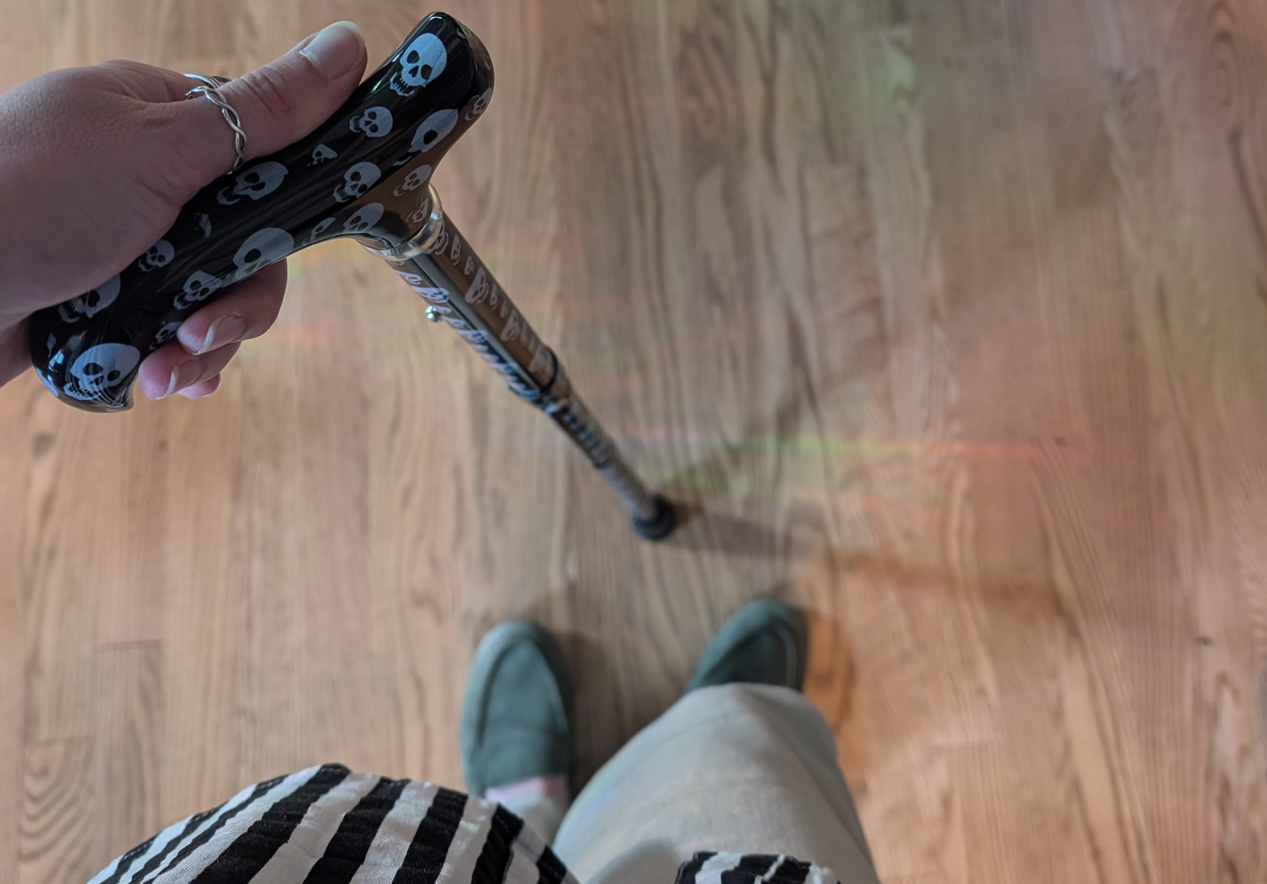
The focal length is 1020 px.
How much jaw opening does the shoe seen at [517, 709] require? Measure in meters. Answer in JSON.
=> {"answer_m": 0.096}
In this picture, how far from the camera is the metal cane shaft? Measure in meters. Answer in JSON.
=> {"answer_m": 0.568}
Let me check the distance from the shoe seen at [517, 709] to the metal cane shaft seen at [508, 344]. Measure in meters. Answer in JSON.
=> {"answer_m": 0.431}
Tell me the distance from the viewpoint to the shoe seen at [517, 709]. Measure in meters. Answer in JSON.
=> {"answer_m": 0.888}
